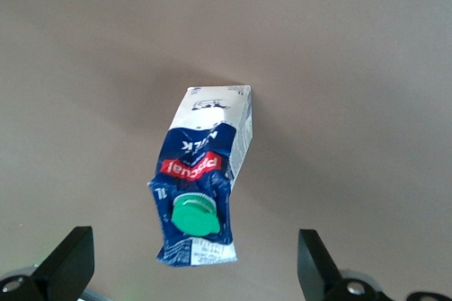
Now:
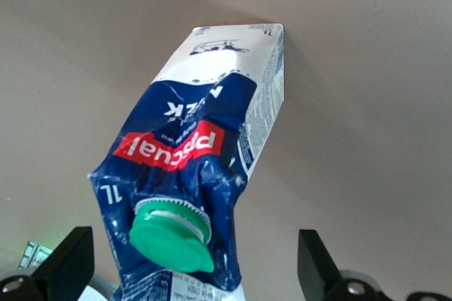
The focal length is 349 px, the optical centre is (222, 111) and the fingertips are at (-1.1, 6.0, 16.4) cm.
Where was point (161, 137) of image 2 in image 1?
[183, 162]
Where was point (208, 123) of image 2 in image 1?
[212, 153]
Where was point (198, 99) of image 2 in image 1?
[201, 139]
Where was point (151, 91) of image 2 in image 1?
[171, 134]
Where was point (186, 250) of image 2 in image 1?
[205, 220]
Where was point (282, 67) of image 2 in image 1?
[250, 115]
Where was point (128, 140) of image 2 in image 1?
[165, 164]
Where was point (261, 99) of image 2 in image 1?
[237, 137]
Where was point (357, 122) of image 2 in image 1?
[304, 151]
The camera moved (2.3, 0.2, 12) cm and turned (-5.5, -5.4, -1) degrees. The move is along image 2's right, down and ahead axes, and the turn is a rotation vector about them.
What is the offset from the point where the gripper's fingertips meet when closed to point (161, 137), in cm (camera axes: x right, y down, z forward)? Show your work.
Same point in image 1: (183, 162)
Lens distortion: small
Corrected for the turn = (183, 162) rotated by (5.5, 5.4, 1) degrees = (216, 128)
Shift in x = 216 − 161 = 55 px
Pixels from centre = 216 − 222 = -6 px
Depth = (focal length × move right − pixels from centre × move ahead) ÷ shift = (349 × 2.3 − (-6) × 12) ÷ 55 = (802.7 − (-72)) ÷ 55 = 874.7 ÷ 55 = 15.9 cm
Right of the camera = (x − centre x) × depth ÷ focal length = (161 − 222) × 15.9 ÷ 349 = -2.8 cm
Down from the camera = (y − centre y) × depth ÷ focal length = (137 − 111) × 15.9 ÷ 349 = 1.2 cm
Offset = (right, down, depth) − fingertips = (-2.8, 1.2, 15.9) − (-1.1, 6.0, 16.4) = (-1.7, -4.8, -0.5) cm
Between the fingers? no
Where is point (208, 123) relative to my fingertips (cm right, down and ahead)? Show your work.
Same point in image 1: (212, 153)
Lens distortion: small
Corrected for the turn = (212, 153) rotated by (5.5, 5.4, 1) degrees = (244, 119)
Shift in x = 244 − 208 = 36 px
Pixels from centre = 244 − 222 = 22 px
Depth = (focal length × move right − pixels from centre × move ahead) ÷ shift = (349 × 2.3 − 22 × 12) ÷ 36 = (802.7 − 264) ÷ 36 = 538.7 ÷ 36 = 15.0 cm
Right of the camera = (x − centre x) × depth ÷ focal length = (208 − 222) × 15.0 ÷ 349 = -0.6 cm
Down from the camera = (y − centre y) × depth ÷ focal length = (123 − 111) × 15.0 ÷ 349 = 0.5 cm
Offset = (right, down, depth) − fingertips = (-0.6, 0.5, 15.0) − (-1.1, 6.0, 16.4) = (0.5, -5.5, -1.4) cm
Between the fingers? no
